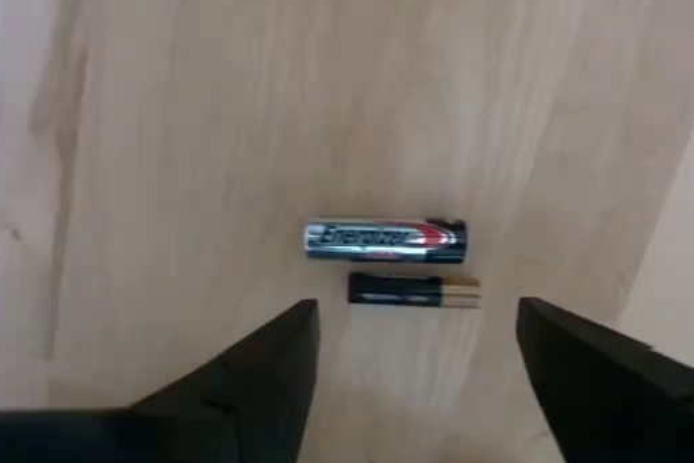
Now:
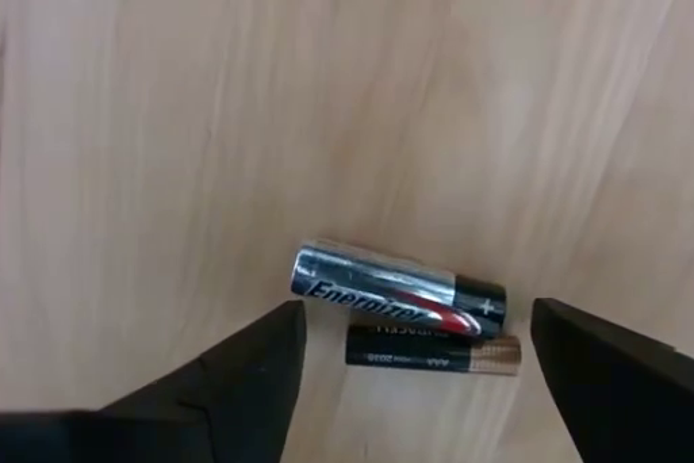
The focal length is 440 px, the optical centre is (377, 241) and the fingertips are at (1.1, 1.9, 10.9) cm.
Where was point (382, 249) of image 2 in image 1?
[370, 216]
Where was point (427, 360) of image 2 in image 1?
[409, 298]
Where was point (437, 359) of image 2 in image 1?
[417, 296]
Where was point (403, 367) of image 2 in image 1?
[392, 304]
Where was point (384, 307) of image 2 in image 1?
[376, 254]
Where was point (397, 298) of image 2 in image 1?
[384, 244]
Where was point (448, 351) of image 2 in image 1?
[425, 289]
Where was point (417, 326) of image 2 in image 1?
[401, 270]
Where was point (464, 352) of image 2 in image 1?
[437, 290]
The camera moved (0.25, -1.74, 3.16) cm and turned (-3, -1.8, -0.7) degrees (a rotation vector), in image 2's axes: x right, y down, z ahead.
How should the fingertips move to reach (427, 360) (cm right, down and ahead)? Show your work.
Same point in image 1: (409, 298)
Lens distortion: small
Corrected for the turn = (409, 298) rotated by (3, 1.8, 0.7) degrees = (422, 275)
Shift in y = 275 − 360 = -85 px
Pixels from centre = 275 − 241 = 34 px
Depth = (focal length × move down − pixels from centre × move ahead) / shift = (440 × (-1.74) − 34 × 3.16) / (-85) = (-765.6 − 107.44) / (-85) = -873.04 / (-85) = 10.3 cm
Right of the camera = (x − centre x) × depth / focal length = (427 − 377) × 10.3 / 440 = 1.2 cm
Down from the camera = (y − centre y) × depth / focal length = (360 − 241) × 10.3 / 440 = 2.8 cm
Offset = (right, down, depth) − fingertips = (1.2, 2.8, 10.3) − (1.1, 1.9, 10.9) = (0.1, 0.9, -0.6) cm
Between the fingers? yes
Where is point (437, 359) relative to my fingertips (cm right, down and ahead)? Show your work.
Same point in image 1: (417, 296)
Lens distortion: small
Corrected for the turn = (417, 296) rotated by (3, 1.8, 0.7) degrees = (430, 273)
Shift in y = 273 − 359 = -86 px
Pixels from centre = 273 − 241 = 32 px
Depth = (focal length × move down − pixels from centre × move ahead) / shift = (440 × (-1.74) − 32 × 3.16) / (-86) = (-765.6 − 101.12) / (-86) = -866.72 / (-86) = 10.1 cm
Right of the camera = (x − centre x) × depth / focal length = (437 − 377) × 10.1 / 440 = 1.4 cm
Down from the camera = (y − centre y) × depth / focal length = (359 − 241) × 10.1 / 440 = 2.7 cm
Offset = (right, down, depth) − fingertips = (1.4, 2.7, 10.1) − (1.1, 1.9, 10.9) = (0.3, 0.8, -0.8) cm
Between the fingers? yes
